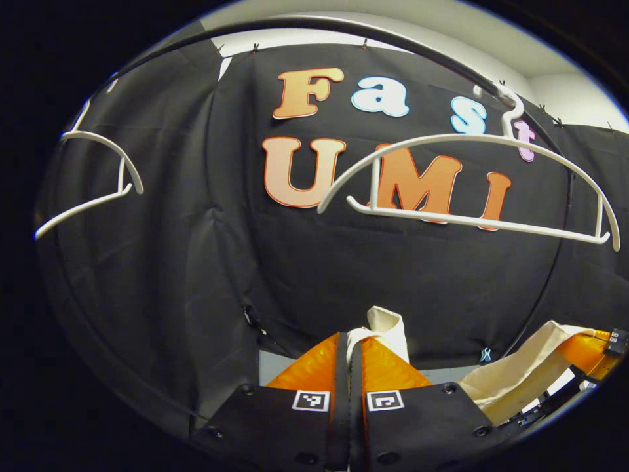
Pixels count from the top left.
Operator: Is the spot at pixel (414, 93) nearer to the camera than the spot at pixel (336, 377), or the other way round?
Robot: spot at pixel (336, 377)
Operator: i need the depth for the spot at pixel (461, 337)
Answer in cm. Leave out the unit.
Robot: 87.1
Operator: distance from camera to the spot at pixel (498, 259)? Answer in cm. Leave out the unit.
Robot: 73.1
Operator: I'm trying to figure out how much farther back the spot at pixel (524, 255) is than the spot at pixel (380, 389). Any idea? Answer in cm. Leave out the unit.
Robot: 63.8
